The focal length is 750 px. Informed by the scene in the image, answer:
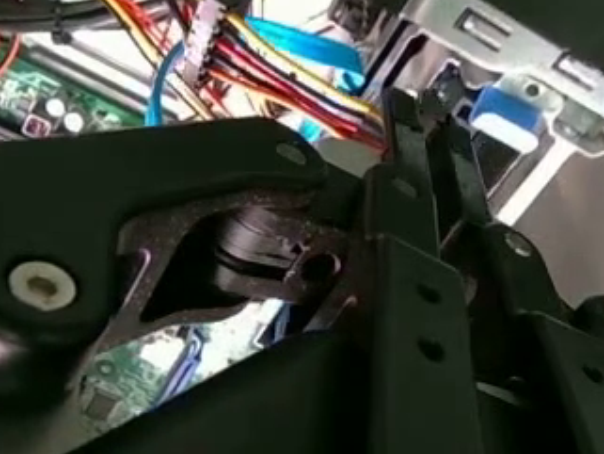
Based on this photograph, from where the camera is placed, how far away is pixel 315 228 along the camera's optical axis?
0.367 feet

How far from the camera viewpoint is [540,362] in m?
0.095

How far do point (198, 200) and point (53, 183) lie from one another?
19 millimetres

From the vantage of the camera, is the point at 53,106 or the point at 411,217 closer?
the point at 411,217

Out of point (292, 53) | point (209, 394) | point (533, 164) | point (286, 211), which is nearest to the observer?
point (209, 394)

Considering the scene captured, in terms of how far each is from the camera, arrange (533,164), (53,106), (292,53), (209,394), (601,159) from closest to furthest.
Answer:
(209,394), (533,164), (292,53), (601,159), (53,106)

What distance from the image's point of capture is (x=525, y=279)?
116 millimetres

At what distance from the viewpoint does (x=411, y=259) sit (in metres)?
0.099

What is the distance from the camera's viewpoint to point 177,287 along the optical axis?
0.350 feet

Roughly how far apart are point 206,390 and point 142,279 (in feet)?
0.086

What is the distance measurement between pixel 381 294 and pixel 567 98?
111 mm

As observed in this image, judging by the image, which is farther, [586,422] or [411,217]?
[411,217]

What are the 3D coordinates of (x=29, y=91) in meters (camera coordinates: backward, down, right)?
(-0.341, -0.061, -0.121)

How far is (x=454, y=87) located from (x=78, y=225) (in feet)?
0.412

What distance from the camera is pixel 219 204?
0.101 meters

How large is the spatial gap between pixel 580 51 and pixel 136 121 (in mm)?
236

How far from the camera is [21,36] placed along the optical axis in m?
0.337

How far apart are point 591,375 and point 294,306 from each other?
4.6 cm

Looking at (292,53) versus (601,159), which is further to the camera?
(601,159)

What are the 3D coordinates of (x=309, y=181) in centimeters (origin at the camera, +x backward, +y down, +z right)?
(-11.1, -0.7, 0.1)

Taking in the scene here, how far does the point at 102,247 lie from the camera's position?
3.15 inches

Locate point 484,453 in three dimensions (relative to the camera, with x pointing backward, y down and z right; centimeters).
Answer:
(-7.3, 2.2, 1.8)

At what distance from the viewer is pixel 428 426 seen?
2.87 inches
